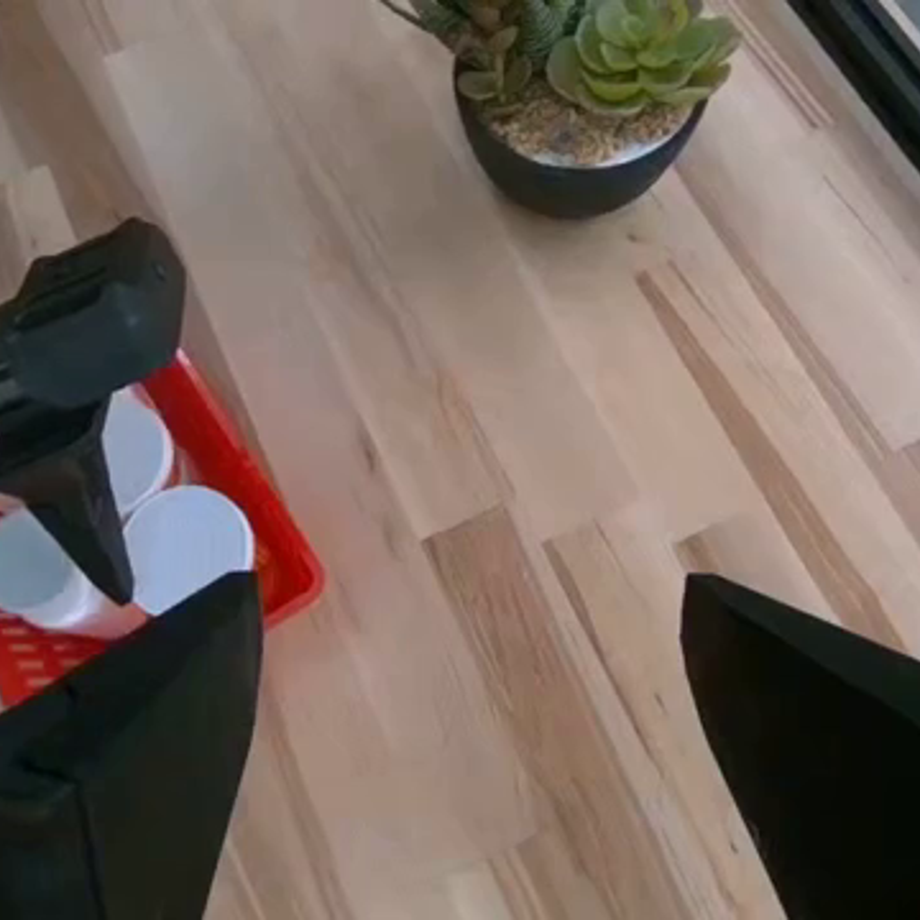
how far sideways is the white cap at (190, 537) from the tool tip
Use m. 0.082 metres to the left, roughly.
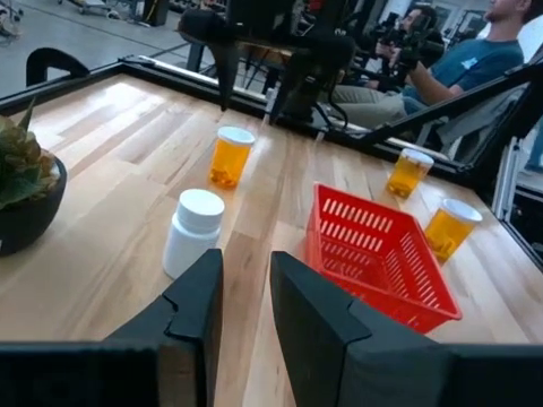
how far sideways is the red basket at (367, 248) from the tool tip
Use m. 0.154 metres to the right, roughly.
